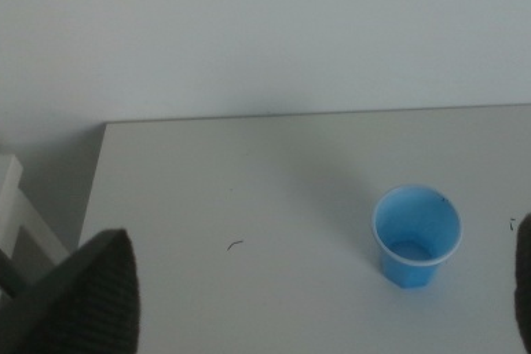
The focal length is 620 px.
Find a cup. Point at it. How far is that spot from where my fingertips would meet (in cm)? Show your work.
Where the fingertips would meet: pixel (338, 258), depth ~ 11.9 cm
Cup: pixel (416, 236), depth ~ 55.2 cm
Ahead = object depth - fingertip depth = 55.2 - 11.9 = 43.3 cm
Right of the fingertips ~ 8.2 cm
Down from the fingertips ~ 8.4 cm
Straight-line distance = sqrt(ahead**2 + right**2 + down**2) = sqrt(43.3**2 + 8.2**2 + 8.4**2) = 44.9 cm
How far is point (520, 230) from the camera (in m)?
0.12
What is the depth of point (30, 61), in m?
0.59
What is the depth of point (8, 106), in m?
0.65
